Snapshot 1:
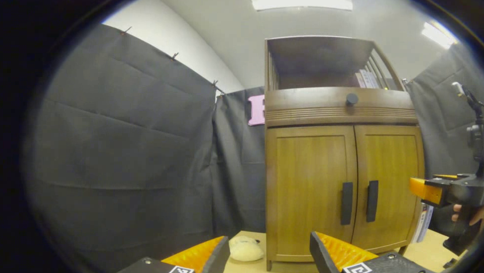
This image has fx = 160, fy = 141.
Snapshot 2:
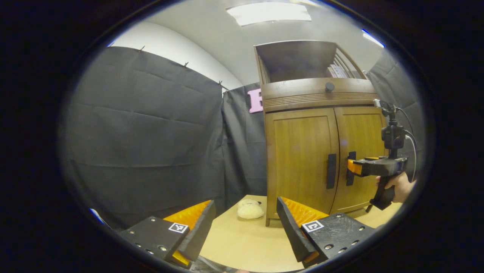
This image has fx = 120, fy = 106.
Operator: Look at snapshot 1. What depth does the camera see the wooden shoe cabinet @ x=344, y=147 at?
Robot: Estimated at 33.9 cm.
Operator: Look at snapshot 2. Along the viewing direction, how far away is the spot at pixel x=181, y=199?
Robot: Depth: 91.4 cm.
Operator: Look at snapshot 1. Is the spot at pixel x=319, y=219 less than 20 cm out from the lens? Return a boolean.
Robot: False
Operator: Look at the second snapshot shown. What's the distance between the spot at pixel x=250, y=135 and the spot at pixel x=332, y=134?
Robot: Best guess: 97.5 cm.
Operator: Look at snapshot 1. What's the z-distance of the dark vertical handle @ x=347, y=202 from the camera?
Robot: Approximately 29.1 cm.
